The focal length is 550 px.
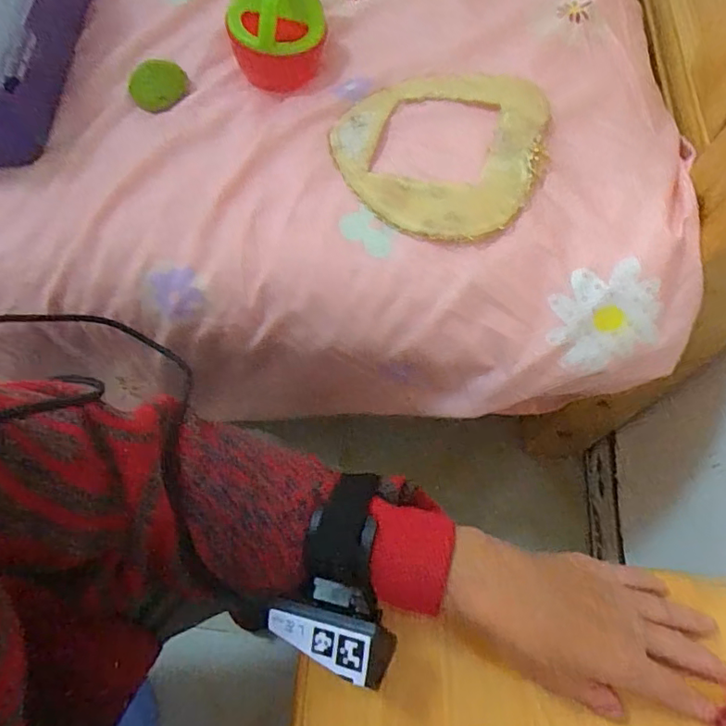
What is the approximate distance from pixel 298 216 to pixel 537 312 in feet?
0.616

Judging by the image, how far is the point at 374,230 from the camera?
0.404 metres

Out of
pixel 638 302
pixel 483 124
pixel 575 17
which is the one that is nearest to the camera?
pixel 638 302

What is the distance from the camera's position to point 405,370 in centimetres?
43.5

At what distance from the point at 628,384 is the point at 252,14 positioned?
0.429m

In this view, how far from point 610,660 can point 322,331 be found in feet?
0.884

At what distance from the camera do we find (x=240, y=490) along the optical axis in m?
0.297

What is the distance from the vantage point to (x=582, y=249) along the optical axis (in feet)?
1.258

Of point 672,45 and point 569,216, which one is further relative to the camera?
point 672,45

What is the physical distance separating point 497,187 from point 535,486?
0.535 metres

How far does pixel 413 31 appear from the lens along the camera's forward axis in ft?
1.684

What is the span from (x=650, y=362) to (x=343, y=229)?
0.252 meters

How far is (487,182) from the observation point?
399 millimetres

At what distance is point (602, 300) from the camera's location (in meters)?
0.387

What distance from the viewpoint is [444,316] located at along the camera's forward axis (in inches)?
15.60

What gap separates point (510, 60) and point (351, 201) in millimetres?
206

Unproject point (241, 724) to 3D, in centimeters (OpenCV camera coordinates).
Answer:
(-15.5, 45.9, 70.0)

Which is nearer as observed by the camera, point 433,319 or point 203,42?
point 433,319

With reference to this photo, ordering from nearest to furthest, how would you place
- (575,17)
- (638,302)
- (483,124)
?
(638,302)
(483,124)
(575,17)

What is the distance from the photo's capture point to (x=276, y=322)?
41.6 centimetres

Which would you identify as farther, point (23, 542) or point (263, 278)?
point (263, 278)

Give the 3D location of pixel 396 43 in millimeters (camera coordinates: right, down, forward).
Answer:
(31, -295, 509)

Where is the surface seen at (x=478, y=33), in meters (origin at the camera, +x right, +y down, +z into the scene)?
(0.102, -0.292, 0.489)
